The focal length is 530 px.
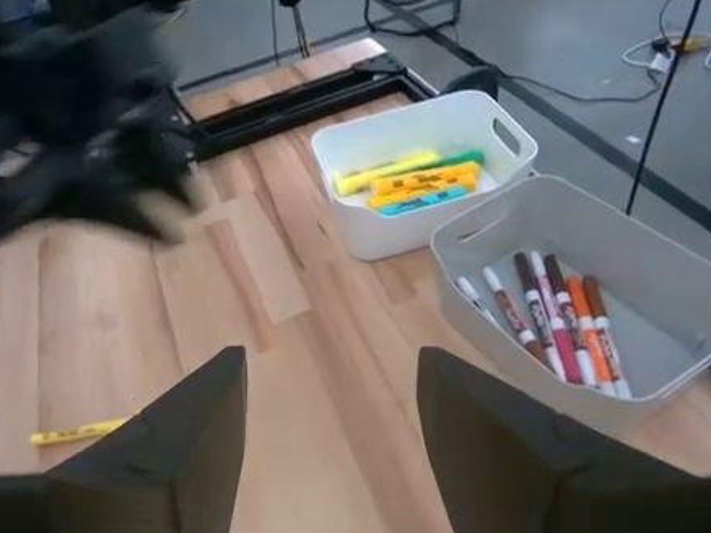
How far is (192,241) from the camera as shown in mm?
587

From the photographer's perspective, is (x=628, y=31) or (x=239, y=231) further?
(x=628, y=31)

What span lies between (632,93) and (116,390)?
2.337m

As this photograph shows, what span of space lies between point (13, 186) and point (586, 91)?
2.394 meters

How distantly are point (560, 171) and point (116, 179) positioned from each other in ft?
6.164

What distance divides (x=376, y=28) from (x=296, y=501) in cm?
290.7

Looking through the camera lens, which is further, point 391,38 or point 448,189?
point 391,38

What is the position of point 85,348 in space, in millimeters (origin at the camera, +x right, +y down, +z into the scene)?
(-268, 82, 491)

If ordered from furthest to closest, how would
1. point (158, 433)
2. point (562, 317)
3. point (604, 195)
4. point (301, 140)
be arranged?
point (604, 195) → point (301, 140) → point (562, 317) → point (158, 433)

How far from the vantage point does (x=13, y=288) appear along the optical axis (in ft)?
1.833

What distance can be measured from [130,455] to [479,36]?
296.5 cm

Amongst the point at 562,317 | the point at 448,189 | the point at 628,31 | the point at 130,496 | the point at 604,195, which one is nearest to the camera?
the point at 130,496

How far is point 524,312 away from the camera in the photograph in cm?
47.4

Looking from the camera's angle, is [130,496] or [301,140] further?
[301,140]

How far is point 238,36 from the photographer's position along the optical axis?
108.83 inches

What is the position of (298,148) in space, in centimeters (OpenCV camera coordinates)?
(-7.6, -15.4, 69.0)

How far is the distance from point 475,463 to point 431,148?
22.16 inches

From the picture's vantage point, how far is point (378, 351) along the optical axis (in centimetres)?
46.5

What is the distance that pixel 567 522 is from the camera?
63mm

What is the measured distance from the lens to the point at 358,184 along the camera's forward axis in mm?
601

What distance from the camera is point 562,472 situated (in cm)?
6.4

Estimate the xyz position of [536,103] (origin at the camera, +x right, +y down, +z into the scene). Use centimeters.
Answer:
(72.4, -66.4, 226.5)

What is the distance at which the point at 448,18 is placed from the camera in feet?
9.386
